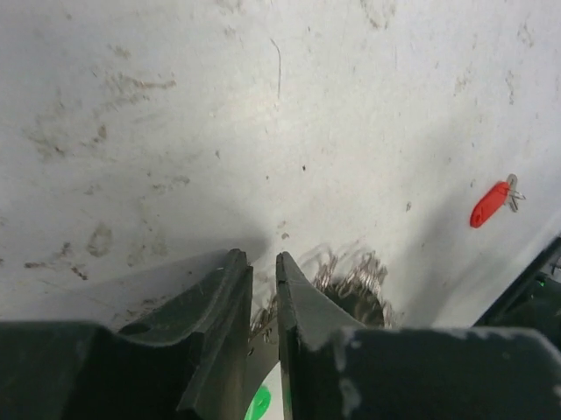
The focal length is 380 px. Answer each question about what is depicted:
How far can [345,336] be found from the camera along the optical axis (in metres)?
0.03

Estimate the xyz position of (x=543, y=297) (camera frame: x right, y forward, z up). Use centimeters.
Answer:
(28.8, 41.5, -9.6)

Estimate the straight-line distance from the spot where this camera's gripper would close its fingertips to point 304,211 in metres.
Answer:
0.03

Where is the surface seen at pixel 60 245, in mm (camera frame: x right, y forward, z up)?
(-63, 107, -10)

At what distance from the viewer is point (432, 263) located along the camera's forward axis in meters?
0.27

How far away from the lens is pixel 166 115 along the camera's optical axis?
4.53 inches

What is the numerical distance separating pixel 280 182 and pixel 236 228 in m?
0.03

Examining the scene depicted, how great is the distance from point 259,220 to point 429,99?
11.8cm

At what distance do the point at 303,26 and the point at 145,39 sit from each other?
0.194 ft

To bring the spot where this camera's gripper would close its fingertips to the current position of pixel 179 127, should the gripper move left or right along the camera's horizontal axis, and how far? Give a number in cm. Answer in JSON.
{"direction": "left", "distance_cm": 2.4}

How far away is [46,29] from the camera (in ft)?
0.30

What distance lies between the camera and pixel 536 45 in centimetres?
26.5

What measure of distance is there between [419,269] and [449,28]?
0.487 feet

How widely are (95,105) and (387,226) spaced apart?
16.3cm

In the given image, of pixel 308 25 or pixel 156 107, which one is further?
pixel 308 25

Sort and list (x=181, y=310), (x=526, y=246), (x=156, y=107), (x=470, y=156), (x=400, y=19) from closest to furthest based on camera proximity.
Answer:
(x=181, y=310)
(x=156, y=107)
(x=400, y=19)
(x=470, y=156)
(x=526, y=246)

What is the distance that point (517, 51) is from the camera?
249 millimetres

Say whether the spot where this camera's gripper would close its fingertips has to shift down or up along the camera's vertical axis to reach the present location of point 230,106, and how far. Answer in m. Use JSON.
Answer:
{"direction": "up", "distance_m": 0.054}

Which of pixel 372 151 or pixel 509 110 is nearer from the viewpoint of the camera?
pixel 372 151

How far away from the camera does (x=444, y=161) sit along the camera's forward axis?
0.23 meters

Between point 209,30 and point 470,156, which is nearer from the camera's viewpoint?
point 209,30

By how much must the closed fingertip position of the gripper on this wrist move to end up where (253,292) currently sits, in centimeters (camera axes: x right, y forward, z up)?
(-0.4, 1.4, -1.7)

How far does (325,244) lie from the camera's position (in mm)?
185

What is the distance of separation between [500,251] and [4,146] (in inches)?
15.07

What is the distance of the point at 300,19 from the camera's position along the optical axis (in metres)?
0.14

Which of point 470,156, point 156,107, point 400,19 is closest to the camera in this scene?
point 156,107

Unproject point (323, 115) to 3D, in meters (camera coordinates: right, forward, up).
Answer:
(0.017, 0.157, 0.039)
